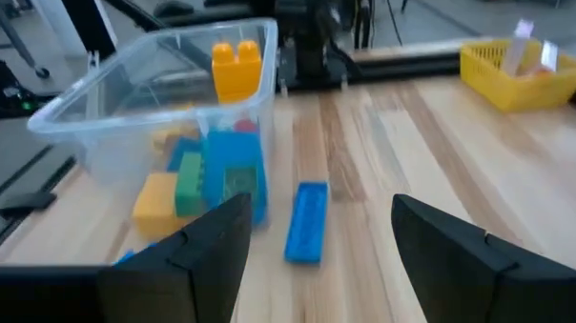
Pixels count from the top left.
Left or right: which lateral move takes the gripper away from the small yellow block near 156,222?
=> right
Would 300 millimetres of travel straight ahead put the fingertips further forward than the green block near 191,207? (yes/no)
=> yes
If the gripper has to get away from the green block near 191,207, which way should it move vertically in the image, down or up?
=> up
gripper left or right of the green block near 191,207?
=> right
Would the gripper's fingertips be past the small yellow block near 156,222 after a 100 millimetres push forward? (yes/no)
=> no
